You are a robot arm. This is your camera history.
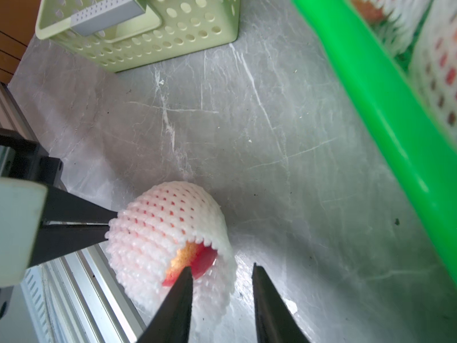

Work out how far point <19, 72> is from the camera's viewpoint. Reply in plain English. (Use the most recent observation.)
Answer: The photo places point <19, 72> at a depth of 39.0 centimetres.
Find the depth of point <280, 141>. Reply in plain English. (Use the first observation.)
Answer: Point <280, 141> appears at a camera distance of 16.9 centimetres.
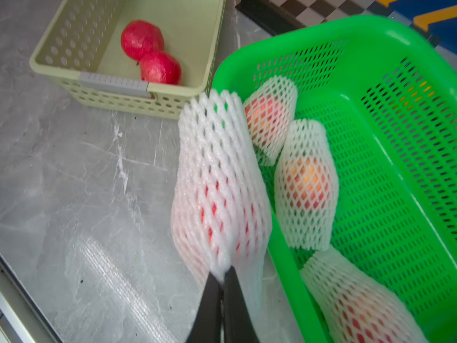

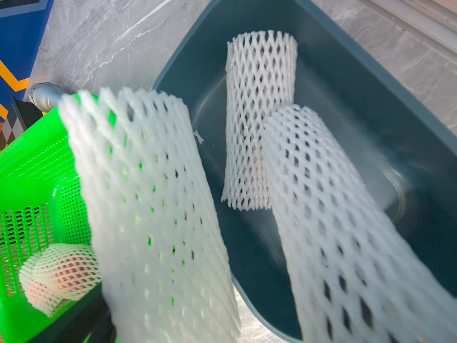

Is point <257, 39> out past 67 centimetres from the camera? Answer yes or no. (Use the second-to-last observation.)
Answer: No.
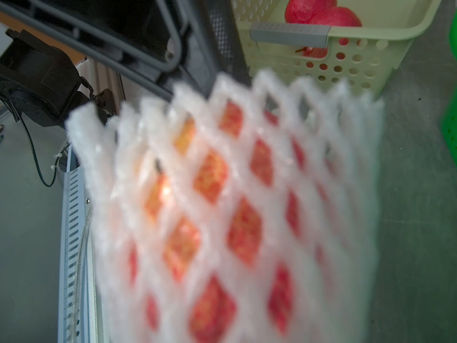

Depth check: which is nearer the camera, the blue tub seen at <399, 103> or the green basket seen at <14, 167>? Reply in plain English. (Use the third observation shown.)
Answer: Comparing the blue tub seen at <399, 103> with the green basket seen at <14, 167>, the nearer to the camera is the blue tub.
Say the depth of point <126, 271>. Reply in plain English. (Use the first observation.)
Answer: The distance between the lens and point <126, 271> is 11.8 centimetres.
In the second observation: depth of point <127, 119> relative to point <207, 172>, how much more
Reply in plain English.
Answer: The offset in depth of point <127, 119> relative to point <207, 172> is 19.1 centimetres.
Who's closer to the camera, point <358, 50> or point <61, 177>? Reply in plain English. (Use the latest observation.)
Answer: Of point <358, 50> and point <61, 177>, the one in front from the camera's view is point <358, 50>.
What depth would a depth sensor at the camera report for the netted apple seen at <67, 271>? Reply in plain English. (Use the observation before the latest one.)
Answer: From where the picture was taken, the netted apple seen at <67, 271> is about 27.0 centimetres away.
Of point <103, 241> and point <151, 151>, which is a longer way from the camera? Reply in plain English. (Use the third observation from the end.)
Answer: Of point <103, 241> and point <151, 151>, the one sitting further away is point <151, 151>.
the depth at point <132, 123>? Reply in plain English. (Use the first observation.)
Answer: The distance from the camera to point <132, 123> comes out to 24.1 centimetres.
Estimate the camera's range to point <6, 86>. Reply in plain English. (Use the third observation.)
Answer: Measured from the camera, point <6, 86> is 41.1 centimetres away.
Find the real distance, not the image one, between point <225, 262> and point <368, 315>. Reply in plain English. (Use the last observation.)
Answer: Point <225, 262> and point <368, 315> sit about 16.8 centimetres from each other.
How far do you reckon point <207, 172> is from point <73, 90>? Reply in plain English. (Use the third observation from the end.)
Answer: In the real scene, point <207, 172> and point <73, 90> are separated by 27.6 centimetres, point to point.
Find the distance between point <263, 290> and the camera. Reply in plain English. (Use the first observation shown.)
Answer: Point <263, 290> lies at roughly 7.7 centimetres from the camera.
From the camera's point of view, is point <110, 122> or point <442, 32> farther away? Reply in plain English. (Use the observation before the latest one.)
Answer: Ranking point <442, 32> and point <110, 122> by depth, the farther comes out as point <442, 32>.
